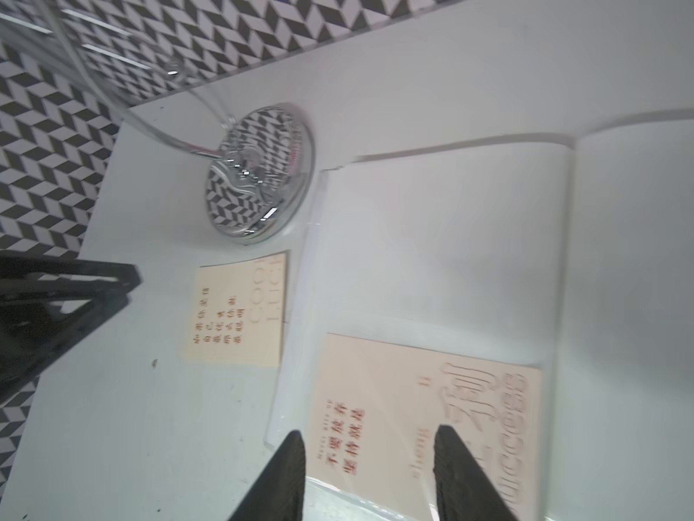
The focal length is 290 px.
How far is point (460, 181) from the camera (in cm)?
22.7
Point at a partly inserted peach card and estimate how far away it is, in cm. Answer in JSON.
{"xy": [388, 391], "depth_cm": 21.2}
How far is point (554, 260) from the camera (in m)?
0.185
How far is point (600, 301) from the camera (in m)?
0.169
